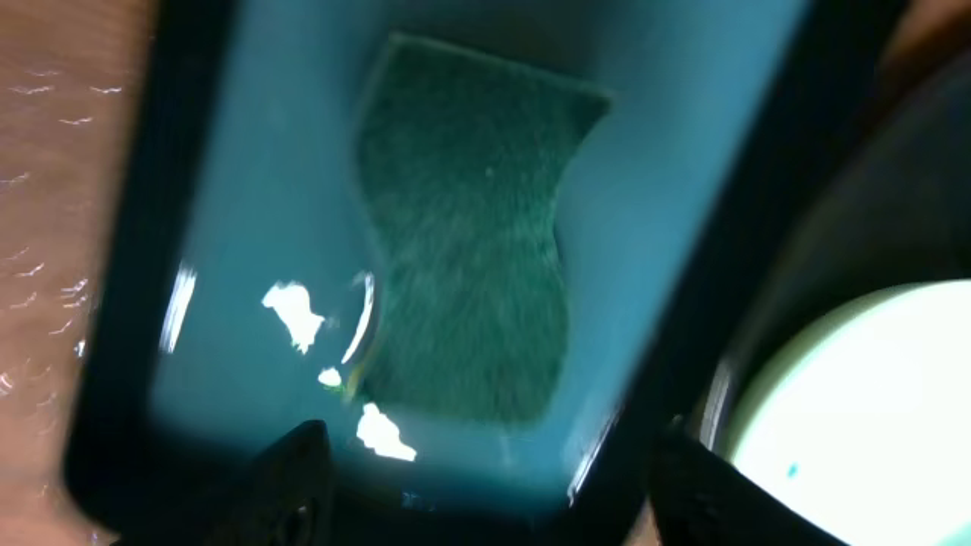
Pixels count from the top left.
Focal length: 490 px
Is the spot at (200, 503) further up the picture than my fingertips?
no
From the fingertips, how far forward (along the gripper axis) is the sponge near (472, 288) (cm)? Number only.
8.9
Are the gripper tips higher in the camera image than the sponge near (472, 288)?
no
